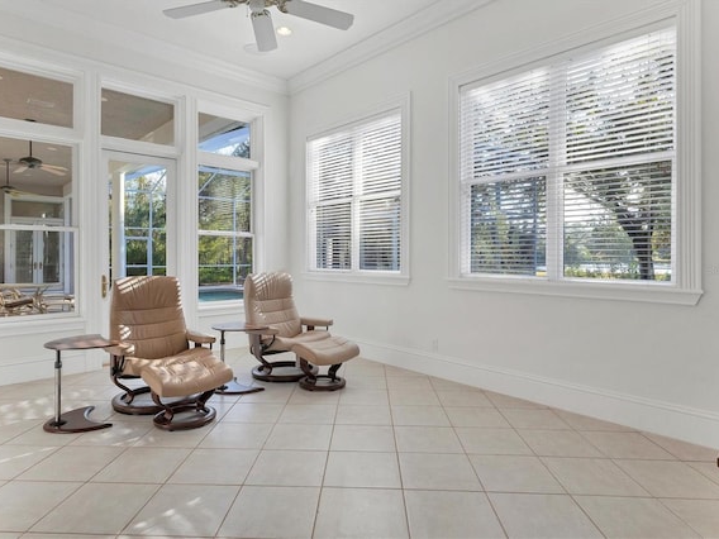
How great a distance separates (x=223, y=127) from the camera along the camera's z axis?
5680mm

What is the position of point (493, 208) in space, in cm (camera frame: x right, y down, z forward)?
(120, -55, 399)

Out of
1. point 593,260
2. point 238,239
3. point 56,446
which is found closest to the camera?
point 56,446

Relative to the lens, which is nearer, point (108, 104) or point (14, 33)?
point (14, 33)

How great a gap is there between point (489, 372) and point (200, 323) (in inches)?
134

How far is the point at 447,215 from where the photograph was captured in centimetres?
426

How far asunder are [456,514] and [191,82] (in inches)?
205

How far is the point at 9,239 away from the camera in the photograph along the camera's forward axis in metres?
4.07

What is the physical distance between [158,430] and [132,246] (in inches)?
103

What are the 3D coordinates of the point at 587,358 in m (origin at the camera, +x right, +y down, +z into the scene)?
(1.72, 0.67, 3.36)

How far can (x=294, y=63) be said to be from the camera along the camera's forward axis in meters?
5.48

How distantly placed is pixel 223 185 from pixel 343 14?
292 cm

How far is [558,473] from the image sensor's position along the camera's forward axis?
246 centimetres

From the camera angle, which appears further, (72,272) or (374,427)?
(72,272)

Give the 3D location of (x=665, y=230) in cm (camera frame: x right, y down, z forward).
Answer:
(206, -26, 303)

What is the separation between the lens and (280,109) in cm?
607

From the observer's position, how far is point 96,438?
2.86 metres

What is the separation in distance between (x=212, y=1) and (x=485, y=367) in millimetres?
3721

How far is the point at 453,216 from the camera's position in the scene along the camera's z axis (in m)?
4.21

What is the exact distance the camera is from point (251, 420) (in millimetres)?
3214

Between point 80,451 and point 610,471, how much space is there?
10.3ft

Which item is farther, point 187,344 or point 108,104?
point 108,104

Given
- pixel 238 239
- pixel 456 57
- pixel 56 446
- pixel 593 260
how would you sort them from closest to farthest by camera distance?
pixel 56 446 < pixel 593 260 < pixel 456 57 < pixel 238 239
